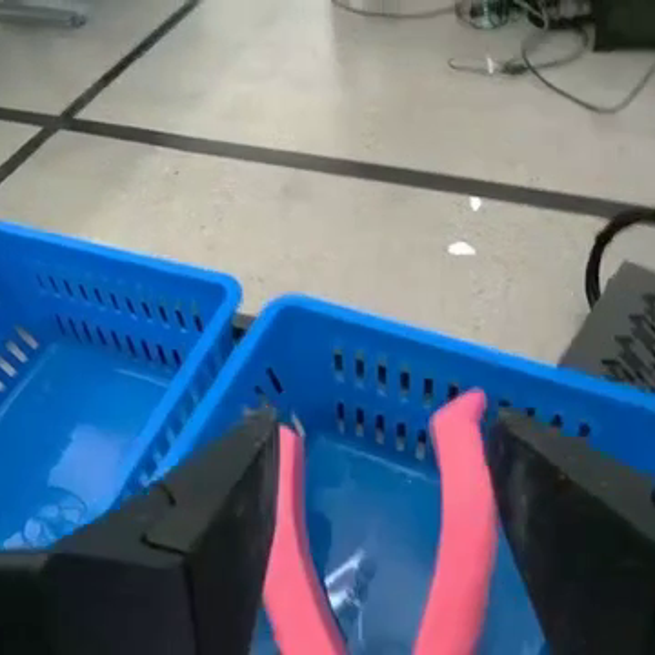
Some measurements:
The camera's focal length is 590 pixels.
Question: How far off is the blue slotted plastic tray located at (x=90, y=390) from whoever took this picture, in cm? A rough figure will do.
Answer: About 23 cm.

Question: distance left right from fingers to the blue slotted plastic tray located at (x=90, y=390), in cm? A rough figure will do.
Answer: 10 cm left.

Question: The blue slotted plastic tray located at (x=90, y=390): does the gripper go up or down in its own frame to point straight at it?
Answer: Down.

